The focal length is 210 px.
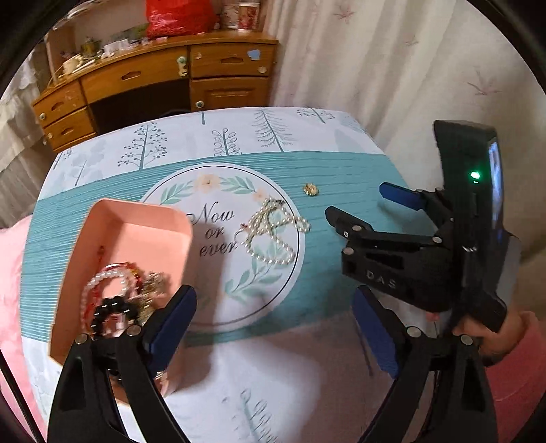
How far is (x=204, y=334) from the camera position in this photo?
0.547ft

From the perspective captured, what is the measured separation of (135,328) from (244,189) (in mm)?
204

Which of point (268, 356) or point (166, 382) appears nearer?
point (166, 382)

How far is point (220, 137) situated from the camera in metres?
0.29

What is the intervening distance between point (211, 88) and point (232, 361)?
919mm

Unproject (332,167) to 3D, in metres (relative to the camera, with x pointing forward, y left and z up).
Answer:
(0.297, -0.091, 0.096)

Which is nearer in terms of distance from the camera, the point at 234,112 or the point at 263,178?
the point at 263,178

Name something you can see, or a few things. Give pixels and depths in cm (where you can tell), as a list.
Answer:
- pink tray (137,225): 20.3 cm
- pink blanket (10,273)
- wooden desk (154,78): 57.0 cm
- black bead bracelet (109,312)
- pearl necklace (270,232)
- curtain (410,68)

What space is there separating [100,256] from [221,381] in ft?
0.60

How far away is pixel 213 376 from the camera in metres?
0.15

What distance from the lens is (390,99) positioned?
1.079 ft

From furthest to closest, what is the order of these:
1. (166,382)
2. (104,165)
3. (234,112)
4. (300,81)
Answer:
(300,81)
(234,112)
(104,165)
(166,382)

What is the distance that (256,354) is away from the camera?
16.5 centimetres

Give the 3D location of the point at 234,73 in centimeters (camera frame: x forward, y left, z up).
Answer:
(66.6, 14.9, 64.3)

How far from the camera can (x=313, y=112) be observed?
374 millimetres

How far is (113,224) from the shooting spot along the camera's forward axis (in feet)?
0.63

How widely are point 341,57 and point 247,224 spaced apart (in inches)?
20.29

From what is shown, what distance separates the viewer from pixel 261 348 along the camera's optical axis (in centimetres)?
16.9
